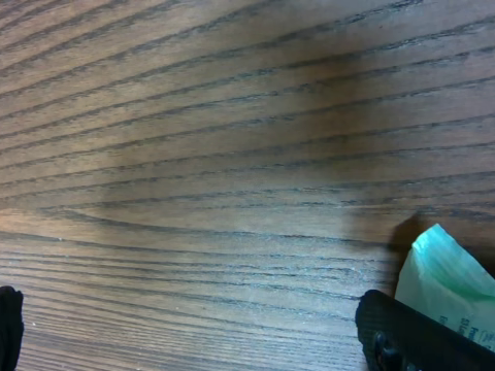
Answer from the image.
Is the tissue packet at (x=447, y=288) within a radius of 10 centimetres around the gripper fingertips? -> Yes
